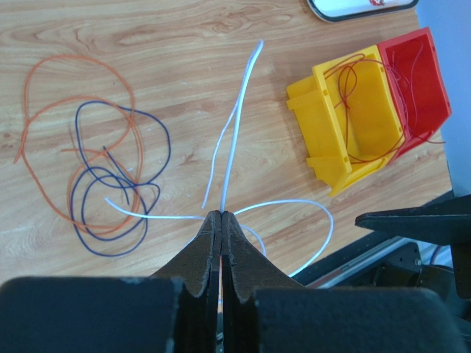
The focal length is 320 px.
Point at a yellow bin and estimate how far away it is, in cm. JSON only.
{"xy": [344, 161], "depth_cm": 40.2}
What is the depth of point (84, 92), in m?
0.352
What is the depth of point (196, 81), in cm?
40.6
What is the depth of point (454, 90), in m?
0.634
